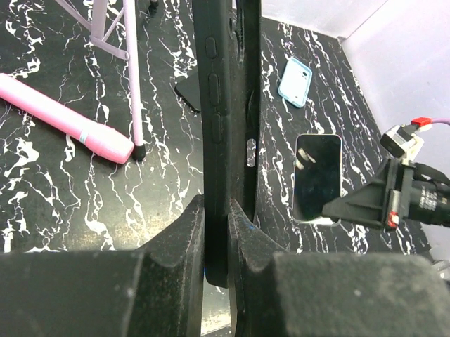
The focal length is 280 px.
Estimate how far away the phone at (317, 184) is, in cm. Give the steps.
Actual span ≈ 14.2 cm
Edges: (315, 223), (320, 134)
Span in the image = sqrt((320 - 315)^2 + (223 - 134)^2) = 89 px
Distance = focal length * actual span / span in the image = 280 * 14.2 / 89 = 44.7 cm
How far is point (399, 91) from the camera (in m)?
0.787
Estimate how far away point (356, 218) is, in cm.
38.5
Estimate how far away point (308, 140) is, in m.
0.443
